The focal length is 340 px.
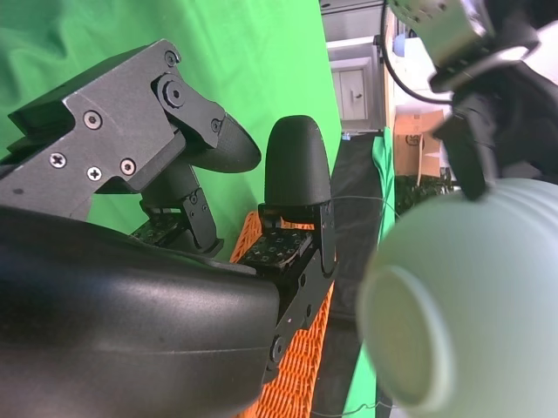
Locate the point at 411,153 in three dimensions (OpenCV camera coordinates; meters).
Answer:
(0.888, -0.379, 2.344)

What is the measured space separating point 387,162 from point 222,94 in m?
1.042

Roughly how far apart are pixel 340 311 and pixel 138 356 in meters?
0.918

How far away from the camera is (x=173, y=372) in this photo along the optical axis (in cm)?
7.7

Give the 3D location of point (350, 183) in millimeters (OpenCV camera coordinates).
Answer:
(238, -89, 1208)

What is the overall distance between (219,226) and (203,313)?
12.09 inches

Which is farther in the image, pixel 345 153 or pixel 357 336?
pixel 345 153

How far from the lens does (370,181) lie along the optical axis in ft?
3.940

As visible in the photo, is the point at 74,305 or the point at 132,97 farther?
the point at 132,97

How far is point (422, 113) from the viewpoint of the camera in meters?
2.341

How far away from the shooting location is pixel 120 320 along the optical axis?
0.220 ft

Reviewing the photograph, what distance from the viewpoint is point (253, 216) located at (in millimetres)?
440

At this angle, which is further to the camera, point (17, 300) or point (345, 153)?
point (345, 153)

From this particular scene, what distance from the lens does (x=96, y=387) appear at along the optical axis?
6.4 cm

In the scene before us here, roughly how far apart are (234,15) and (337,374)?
0.791m

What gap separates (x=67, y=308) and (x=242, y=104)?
38.3cm

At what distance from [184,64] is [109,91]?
237 mm

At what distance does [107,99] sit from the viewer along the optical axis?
9.3 centimetres

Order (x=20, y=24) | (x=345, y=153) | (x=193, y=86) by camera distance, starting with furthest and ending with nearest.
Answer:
(x=345, y=153), (x=193, y=86), (x=20, y=24)

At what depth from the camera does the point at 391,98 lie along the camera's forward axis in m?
2.082

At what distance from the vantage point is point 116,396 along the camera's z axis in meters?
0.067

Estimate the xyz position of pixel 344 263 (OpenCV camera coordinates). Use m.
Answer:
(0.187, 0.168, 1.030)

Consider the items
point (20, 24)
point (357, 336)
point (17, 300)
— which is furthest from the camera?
point (357, 336)
